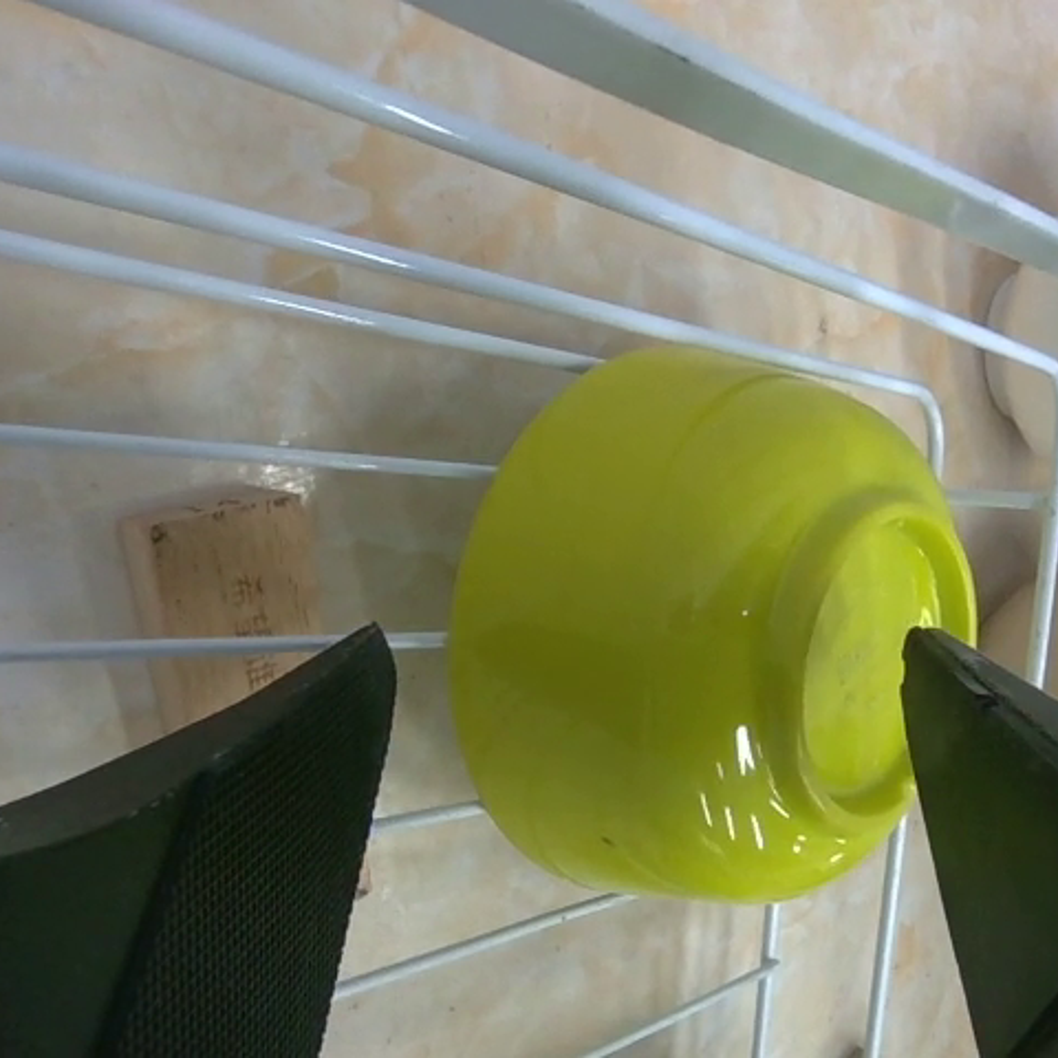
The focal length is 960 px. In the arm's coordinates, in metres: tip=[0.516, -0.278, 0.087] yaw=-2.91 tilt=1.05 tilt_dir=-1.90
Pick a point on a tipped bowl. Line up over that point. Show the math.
Tipped bowl: at (691, 618)
Where the gripper would land: (648, 652)
Gap right in the picture ≈ -0.006 m, ignoring height (the point only appears right of the landing spot because of the viewpoint)
Gap up in the picture ≈ 0.008 m
Picture right, in the arm's axes = (cos(yaw), sin(yaw)) = (cos(-2.91), sin(-2.91)) = (-0.973, -0.230)
Picture up, in the arm's axes = (-sin(yaw), cos(yaw)) = (0.230, -0.973)
Move = gap right * picture right + gap up * picture up = -0.006 * (-0.973, -0.230) + 0.008 * (0.230, -0.973) = (0.008, -0.006) m
Goal = tip + move = (0.516, -0.278) + (0.008, -0.006) = (0.524, -0.284) m
Distance to move = sqrt(0.008^2 + (-0.006)^2) = 0.010 m
Lined up before moving (within 0.02 m)? 0.010 < 0.02, so yes
